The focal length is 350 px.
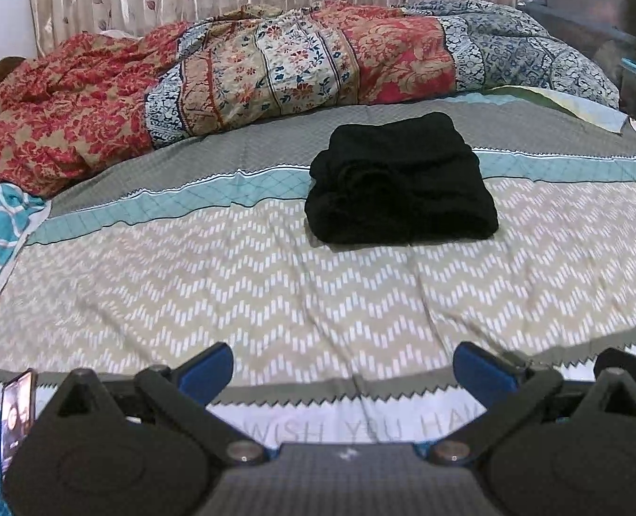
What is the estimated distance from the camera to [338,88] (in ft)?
2.05

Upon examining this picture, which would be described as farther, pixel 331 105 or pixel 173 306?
pixel 331 105

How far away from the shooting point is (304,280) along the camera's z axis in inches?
13.77

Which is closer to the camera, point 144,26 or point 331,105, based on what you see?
point 331,105

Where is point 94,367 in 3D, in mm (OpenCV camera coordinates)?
(-232, 109, 296)

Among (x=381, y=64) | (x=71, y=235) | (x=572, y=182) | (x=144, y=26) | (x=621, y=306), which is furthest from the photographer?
(x=144, y=26)

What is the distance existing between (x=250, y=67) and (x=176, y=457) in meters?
0.70

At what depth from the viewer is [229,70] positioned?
24.13 inches

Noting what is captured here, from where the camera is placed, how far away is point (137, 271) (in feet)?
1.28

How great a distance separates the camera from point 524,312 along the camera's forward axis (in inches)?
11.19

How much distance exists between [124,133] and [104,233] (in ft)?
0.84

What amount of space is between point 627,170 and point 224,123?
0.76 m

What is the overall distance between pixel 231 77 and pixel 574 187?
0.63 metres

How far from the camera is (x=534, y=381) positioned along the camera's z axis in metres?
0.08

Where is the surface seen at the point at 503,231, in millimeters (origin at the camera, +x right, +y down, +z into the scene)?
(211, -31, 360)

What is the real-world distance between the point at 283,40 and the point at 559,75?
0.65 metres

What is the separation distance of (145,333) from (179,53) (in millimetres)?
765

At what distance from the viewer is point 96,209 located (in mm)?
534

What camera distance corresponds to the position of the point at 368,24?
619mm

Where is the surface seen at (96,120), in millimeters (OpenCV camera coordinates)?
(-480, -294, 602)

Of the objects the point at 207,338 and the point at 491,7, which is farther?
the point at 491,7

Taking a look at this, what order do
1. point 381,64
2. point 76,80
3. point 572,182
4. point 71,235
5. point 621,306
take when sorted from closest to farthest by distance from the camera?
point 621,306, point 572,182, point 71,235, point 381,64, point 76,80

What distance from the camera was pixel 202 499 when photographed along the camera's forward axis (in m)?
0.04
